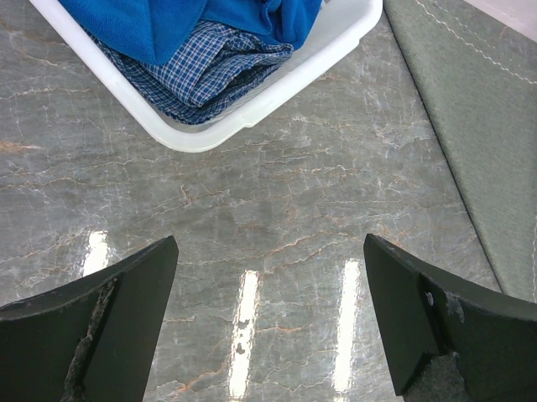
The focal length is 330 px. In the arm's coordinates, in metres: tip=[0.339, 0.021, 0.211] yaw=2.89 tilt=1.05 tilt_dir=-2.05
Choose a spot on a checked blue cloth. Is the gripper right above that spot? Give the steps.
Checked blue cloth: pixel (222, 62)
Where the gripper would land: (199, 243)
Offset right in the image ≈ 0.004 m
Offset up in the image ≈ 0.158 m
Image right, in the arm's axes = (cos(yaw), sin(yaw)) = (cos(2.89), sin(2.89)) = (-0.969, 0.249)
Image up, in the arm's axes = (-sin(yaw), cos(yaw)) = (-0.249, -0.969)
Move = offset right × image right + offset up × image up = 0.004 × (-0.969, 0.249) + 0.158 × (-0.249, -0.969) = (-0.043, -0.152) m
New position = tip + move = (0.339, 0.021) + (-0.043, -0.152) = (0.296, -0.131) m
Distance to move = √((-0.043)² + (-0.152)²) = 0.158 m
Lined up (within 0.02 m)? 0.158 ≥ 0.02, so no
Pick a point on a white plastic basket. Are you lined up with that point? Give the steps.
White plastic basket: pixel (344, 21)
Where the gripper would land: (199, 243)
Offset right in the image ≈ 0.121 m
Offset up in the image ≈ 0.218 m
Image right, in the arm's axes = (cos(yaw), sin(yaw)) = (cos(2.89), sin(2.89)) = (-0.969, 0.249)
Image up, in the arm's axes = (-sin(yaw), cos(yaw)) = (-0.249, -0.969)
Move = offset right × image right + offset up × image up = 0.121 × (-0.969, 0.249) + 0.218 × (-0.249, -0.969) = (-0.172, -0.181) m
New position = tip + move = (0.339, 0.021) + (-0.172, -0.181) = (0.167, -0.160) m
Distance to move = √((-0.172)² + (-0.181)²) = 0.250 m
Lined up (within 0.02 m)? 0.250 ≥ 0.02, so no
